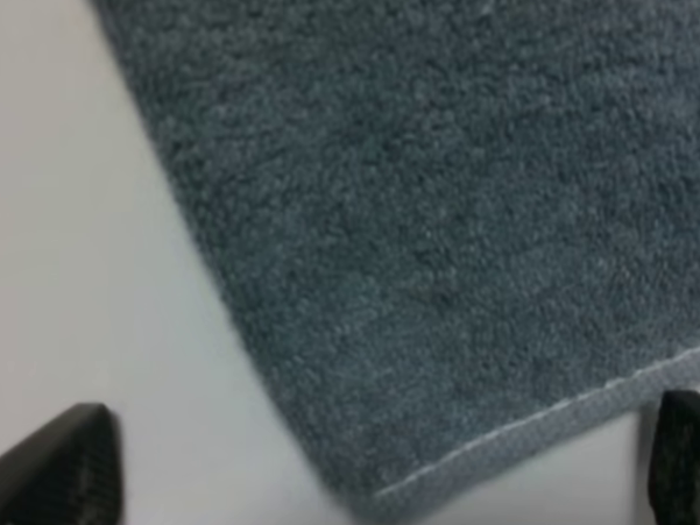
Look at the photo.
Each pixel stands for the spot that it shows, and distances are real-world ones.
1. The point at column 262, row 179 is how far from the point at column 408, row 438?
46 mm
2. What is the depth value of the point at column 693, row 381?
117 mm
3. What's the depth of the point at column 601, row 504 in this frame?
126 mm
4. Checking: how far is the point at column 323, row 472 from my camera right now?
113 mm
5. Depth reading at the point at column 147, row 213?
113 mm
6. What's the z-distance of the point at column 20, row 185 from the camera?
111 mm
